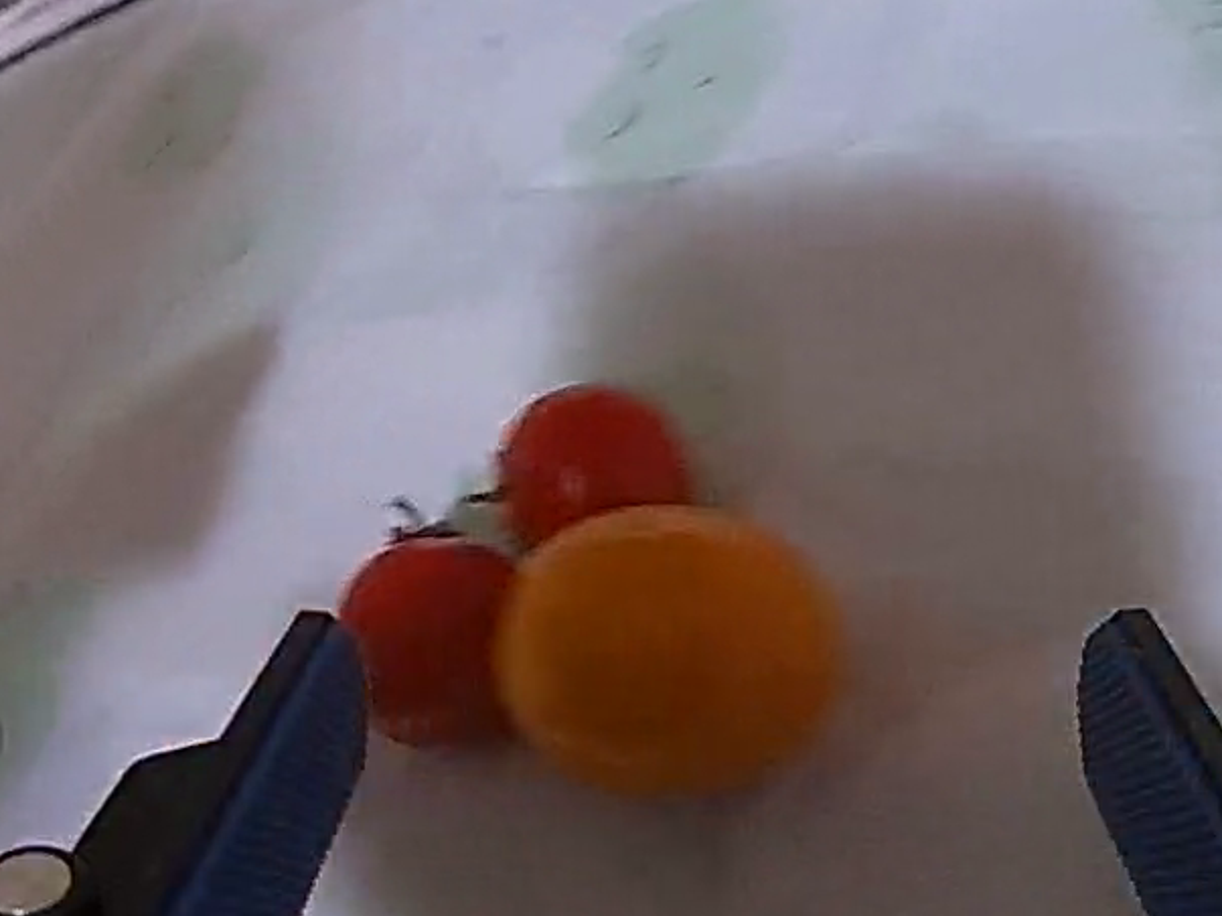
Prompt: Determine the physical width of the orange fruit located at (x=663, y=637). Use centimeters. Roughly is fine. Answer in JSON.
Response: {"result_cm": 4}

